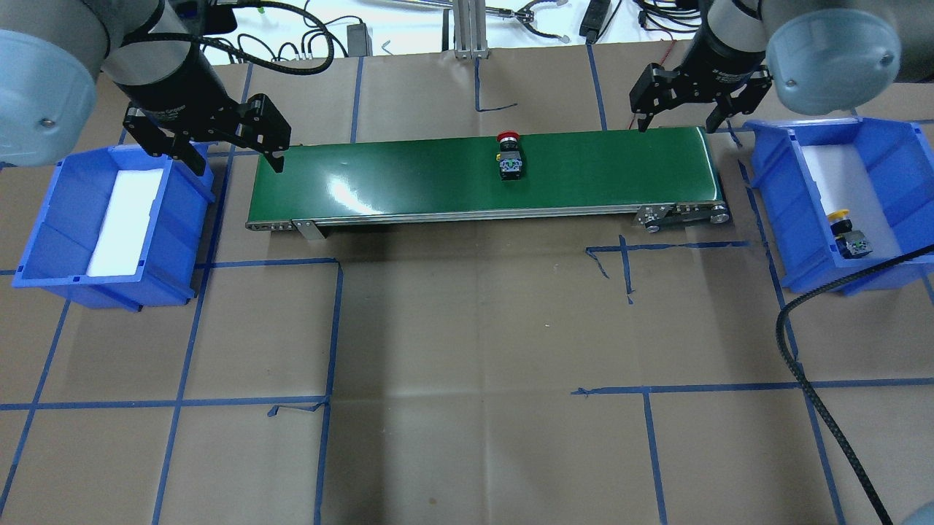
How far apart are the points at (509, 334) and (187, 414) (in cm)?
52.2
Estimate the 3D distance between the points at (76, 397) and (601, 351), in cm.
84.7
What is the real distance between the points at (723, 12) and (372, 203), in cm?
56.9
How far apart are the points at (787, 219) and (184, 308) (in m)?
1.015
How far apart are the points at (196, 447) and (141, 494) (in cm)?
9.4
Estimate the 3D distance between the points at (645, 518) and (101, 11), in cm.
79.8
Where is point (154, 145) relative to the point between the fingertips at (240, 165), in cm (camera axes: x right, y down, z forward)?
-6.2, -1.0, -6.0
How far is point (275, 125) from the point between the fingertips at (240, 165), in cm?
10.4
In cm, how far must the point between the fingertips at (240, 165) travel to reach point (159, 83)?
15.7
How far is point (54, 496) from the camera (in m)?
0.761
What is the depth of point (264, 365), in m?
0.826
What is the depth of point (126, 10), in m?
0.363
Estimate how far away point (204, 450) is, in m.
0.773
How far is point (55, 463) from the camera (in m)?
0.779
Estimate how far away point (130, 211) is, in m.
0.921
